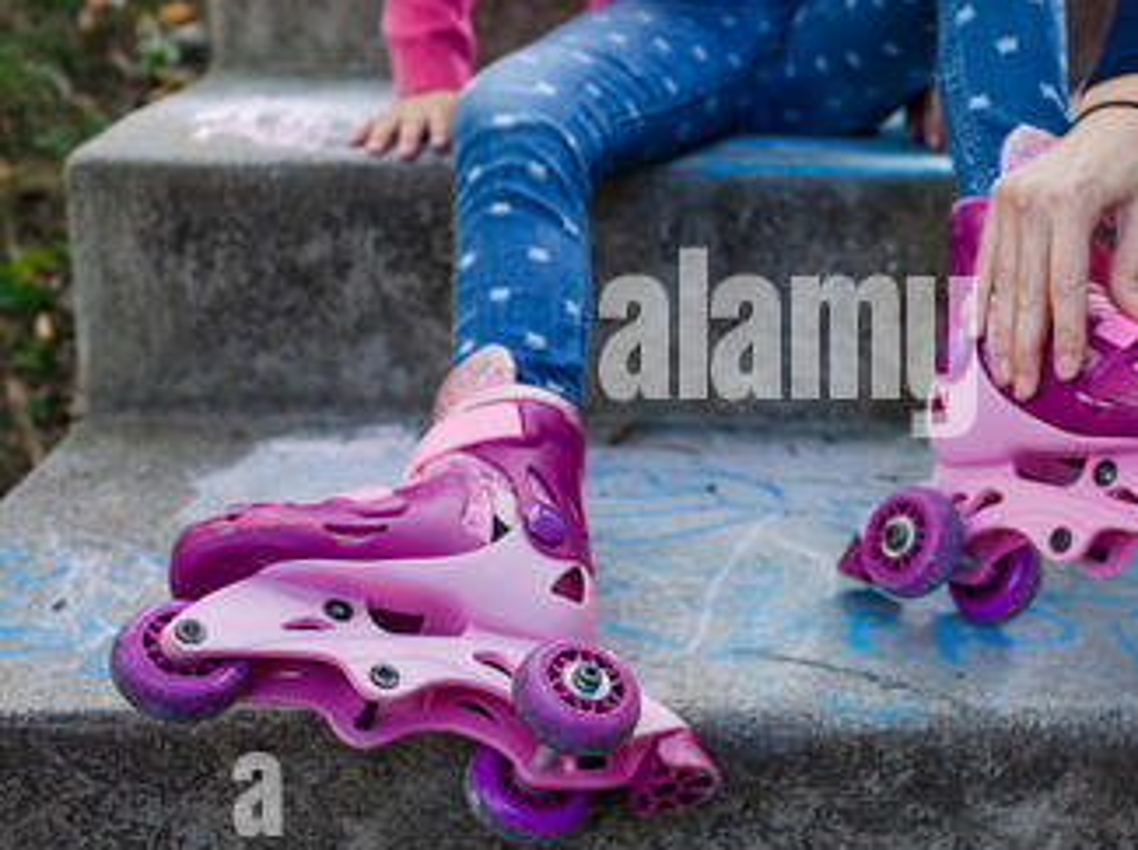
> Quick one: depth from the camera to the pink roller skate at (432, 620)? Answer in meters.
0.994 m
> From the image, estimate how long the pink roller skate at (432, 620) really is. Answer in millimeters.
254 mm
